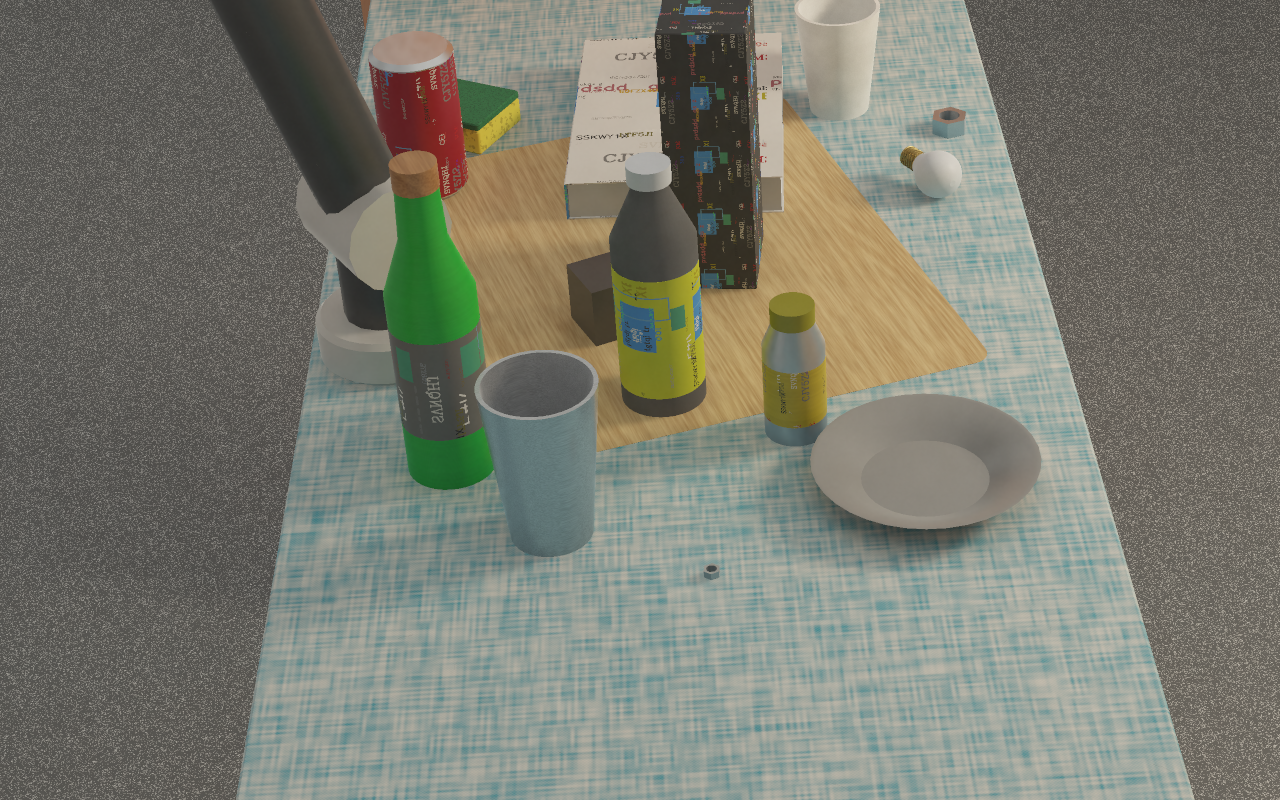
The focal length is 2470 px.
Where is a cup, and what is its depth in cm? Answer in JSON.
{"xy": [543, 447], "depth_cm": 151.1}
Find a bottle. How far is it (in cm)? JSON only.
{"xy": [434, 334], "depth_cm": 156.8}
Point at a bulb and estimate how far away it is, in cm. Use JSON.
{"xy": [933, 171], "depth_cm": 188.5}
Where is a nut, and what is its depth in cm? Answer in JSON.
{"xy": [949, 122], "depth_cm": 197.9}
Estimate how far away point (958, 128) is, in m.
1.98
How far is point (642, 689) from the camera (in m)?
1.46
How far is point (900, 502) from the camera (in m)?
1.59
